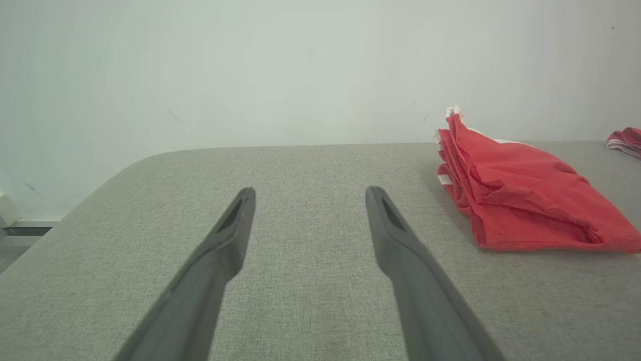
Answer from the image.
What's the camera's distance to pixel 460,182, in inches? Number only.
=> 11.3
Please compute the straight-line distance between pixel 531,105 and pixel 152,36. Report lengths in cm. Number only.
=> 87.3
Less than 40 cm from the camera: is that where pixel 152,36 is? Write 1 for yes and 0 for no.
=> 0
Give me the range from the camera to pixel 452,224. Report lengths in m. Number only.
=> 0.281
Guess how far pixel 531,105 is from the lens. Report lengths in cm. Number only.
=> 65.5
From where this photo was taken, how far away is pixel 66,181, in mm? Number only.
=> 669
